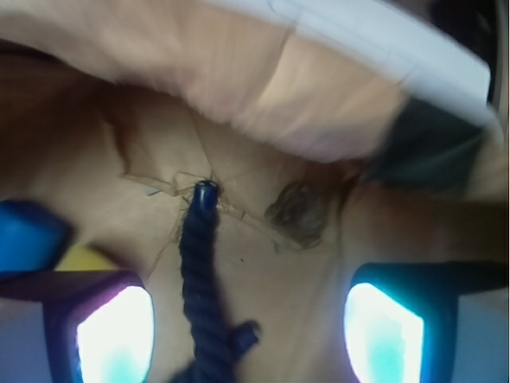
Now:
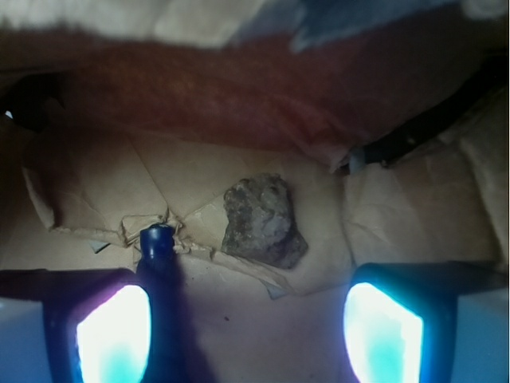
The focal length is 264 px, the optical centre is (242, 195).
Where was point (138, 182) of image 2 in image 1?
[190, 145]
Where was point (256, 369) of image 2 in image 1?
[256, 295]
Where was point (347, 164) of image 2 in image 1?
[354, 174]
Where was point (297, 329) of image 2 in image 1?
[288, 275]
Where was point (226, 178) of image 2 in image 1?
[261, 158]
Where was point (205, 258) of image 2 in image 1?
[236, 217]
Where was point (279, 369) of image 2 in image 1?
[271, 298]
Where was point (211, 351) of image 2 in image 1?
[228, 279]
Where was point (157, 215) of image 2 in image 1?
[203, 176]
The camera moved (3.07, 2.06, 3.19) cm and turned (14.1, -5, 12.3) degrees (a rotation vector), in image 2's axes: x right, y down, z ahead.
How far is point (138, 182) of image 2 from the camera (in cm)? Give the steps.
Match in image 1: (190, 145)
Lens distortion: small
With the camera's turn undone = (190, 145) rotated by (-14.1, 5, -12.3) degrees = (212, 220)
Disparity in x = 212 - 138 = 74 px
Pixels from centre = 212 - 242 = -30 px
Depth = (focal length * move right - pixels from centre * move ahead) / disparity = (264 * 3.07 - (-30) * 3.19) / 74 = (810.48 - (-95.7)) / 74 = 906.18 / 74 = 12.2 cm
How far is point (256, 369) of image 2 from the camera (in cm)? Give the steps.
Match in image 1: (256, 295)
Lens distortion: too large to triangulate
Depth: about 9.8 cm
